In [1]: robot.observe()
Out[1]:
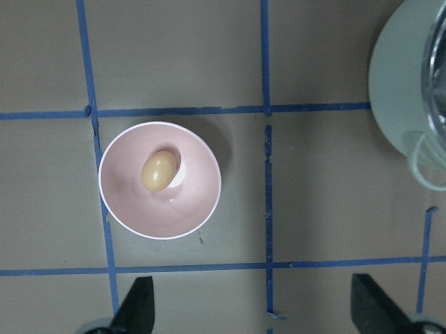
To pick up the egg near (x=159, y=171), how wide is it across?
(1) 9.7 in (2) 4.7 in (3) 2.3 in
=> 3
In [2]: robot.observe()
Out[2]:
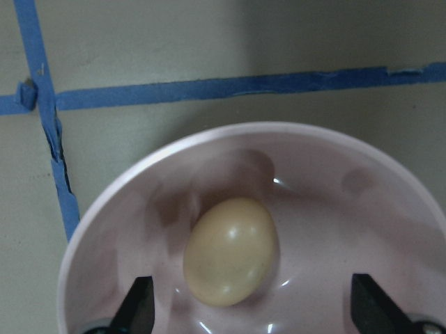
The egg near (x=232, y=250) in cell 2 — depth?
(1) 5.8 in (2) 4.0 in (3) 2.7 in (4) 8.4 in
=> 1
